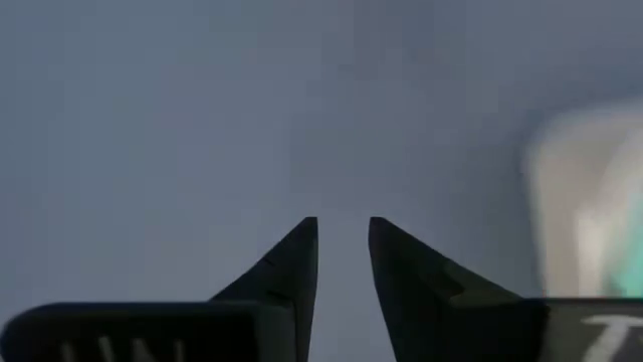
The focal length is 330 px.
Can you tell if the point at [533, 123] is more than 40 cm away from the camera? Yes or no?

No.

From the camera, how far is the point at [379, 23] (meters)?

Looks like 0.187 m.

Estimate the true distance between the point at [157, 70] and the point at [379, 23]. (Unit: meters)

Approximately 0.140 m.

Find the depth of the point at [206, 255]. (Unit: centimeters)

I'd say 23.5 cm.

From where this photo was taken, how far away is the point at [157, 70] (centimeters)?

Roughly 20.6 cm.

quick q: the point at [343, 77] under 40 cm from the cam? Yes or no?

Yes.

